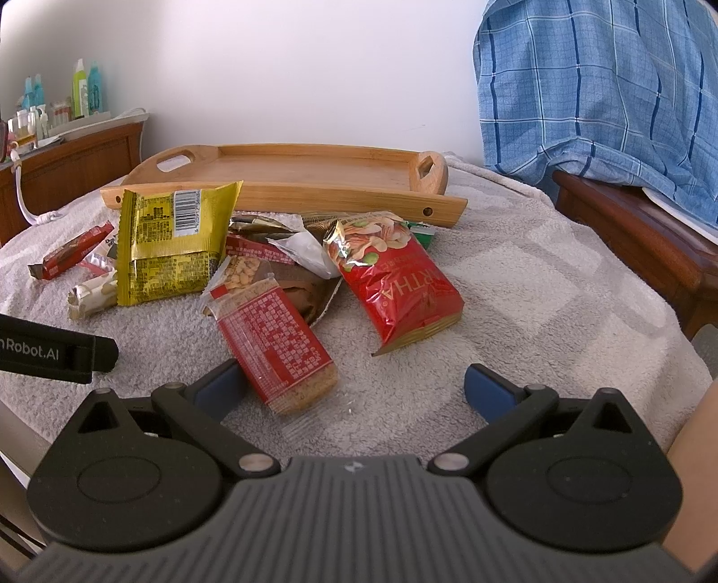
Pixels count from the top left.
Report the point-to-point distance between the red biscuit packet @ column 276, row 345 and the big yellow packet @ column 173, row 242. approx. 0.099 m
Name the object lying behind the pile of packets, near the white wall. It is a wooden tray with handles at its ends.
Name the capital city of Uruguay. Montevideo
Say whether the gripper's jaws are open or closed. Open
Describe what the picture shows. A black gripper is held over a grey fabric surface with a pile of packaged snacks, with a wooden tray behind them, bottles on a cabinet to the left and a blue checked cloth to the right.
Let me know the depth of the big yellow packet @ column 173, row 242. approx. 0.179 m
